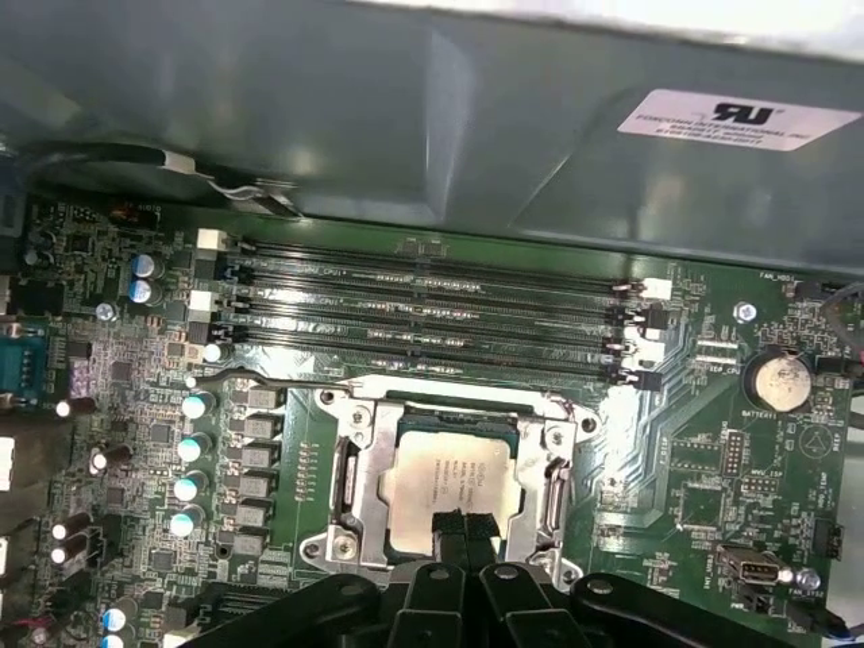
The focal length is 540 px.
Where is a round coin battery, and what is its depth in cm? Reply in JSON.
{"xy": [779, 381], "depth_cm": 19.0}
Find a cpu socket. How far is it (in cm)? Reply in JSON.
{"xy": [358, 473], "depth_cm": 18.8}
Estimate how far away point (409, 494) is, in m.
0.19
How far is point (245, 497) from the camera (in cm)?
19.4
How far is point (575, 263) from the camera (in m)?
0.19
